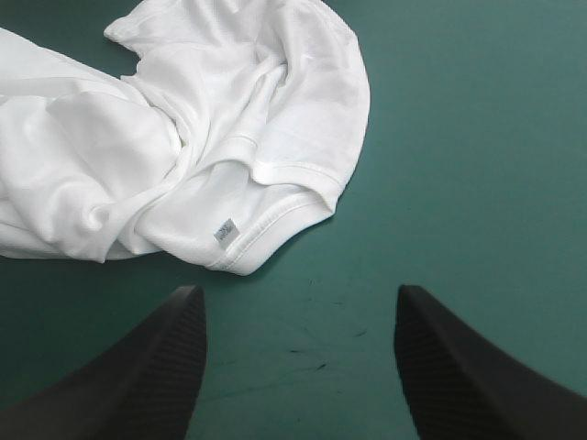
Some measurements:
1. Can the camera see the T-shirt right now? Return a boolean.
true
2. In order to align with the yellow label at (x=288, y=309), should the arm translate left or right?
not visible
